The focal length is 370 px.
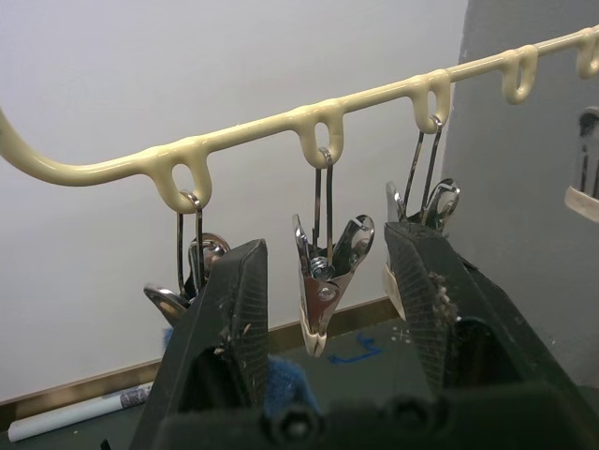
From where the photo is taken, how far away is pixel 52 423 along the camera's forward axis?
80.1 centimetres

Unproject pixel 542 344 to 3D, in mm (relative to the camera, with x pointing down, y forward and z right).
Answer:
(20, 63, 42)

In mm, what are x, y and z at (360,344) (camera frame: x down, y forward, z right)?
(316, 982, 161)

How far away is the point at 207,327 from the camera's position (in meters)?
0.069

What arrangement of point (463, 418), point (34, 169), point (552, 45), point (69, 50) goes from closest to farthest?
point (463, 418) → point (34, 169) → point (552, 45) → point (69, 50)

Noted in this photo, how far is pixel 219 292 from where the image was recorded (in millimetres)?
76

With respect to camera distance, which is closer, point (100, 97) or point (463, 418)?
point (463, 418)

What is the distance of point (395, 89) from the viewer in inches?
5.98

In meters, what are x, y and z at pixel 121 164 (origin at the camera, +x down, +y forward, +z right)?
(-0.020, 0.122, -0.059)

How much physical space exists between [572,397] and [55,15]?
0.718 meters

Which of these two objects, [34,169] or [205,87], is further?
[205,87]

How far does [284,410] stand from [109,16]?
26.84 inches

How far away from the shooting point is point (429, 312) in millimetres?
73

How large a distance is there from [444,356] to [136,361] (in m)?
0.958

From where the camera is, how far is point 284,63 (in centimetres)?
68.0

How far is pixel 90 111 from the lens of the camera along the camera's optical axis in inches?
24.12

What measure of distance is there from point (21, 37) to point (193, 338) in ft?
2.257

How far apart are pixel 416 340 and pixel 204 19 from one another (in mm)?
666

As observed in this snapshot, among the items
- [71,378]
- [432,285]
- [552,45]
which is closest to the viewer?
[432,285]

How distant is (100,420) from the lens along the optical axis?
32.63 inches

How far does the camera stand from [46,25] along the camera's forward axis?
546 mm

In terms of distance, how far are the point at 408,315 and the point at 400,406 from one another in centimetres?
3.5

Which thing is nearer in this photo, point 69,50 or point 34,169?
point 34,169
